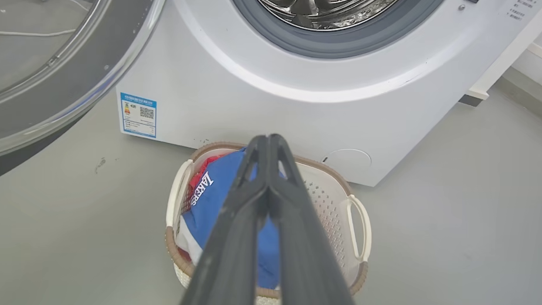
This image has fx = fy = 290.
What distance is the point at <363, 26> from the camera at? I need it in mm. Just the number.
454
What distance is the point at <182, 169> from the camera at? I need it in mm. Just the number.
442
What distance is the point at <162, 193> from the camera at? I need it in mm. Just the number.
594
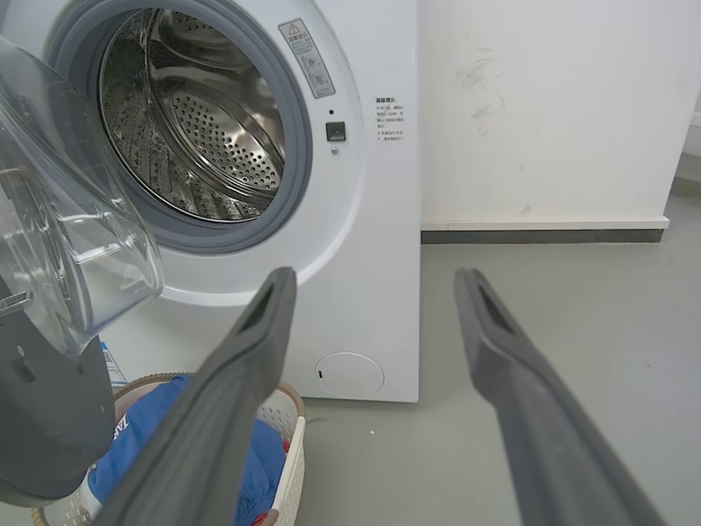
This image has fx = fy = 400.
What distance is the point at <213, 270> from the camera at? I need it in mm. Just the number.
611
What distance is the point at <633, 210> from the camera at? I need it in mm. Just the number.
1060
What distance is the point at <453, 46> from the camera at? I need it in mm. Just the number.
916
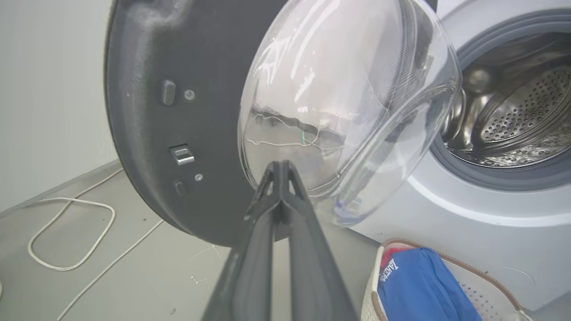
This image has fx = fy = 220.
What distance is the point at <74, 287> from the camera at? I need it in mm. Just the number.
522
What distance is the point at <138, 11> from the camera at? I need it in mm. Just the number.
117
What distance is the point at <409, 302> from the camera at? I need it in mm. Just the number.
446
